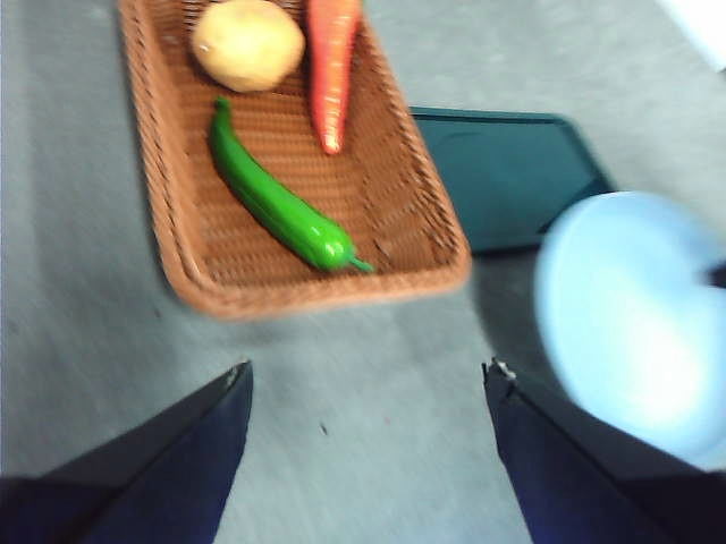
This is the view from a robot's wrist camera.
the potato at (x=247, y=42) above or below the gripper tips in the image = above
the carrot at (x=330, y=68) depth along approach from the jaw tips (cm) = 32.6
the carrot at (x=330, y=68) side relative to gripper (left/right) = left
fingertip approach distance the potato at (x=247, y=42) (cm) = 28.9
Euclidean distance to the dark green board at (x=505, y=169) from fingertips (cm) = 41.8
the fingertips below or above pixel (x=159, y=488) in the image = above
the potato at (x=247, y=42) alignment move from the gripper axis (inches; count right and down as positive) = -3.5, -3.8
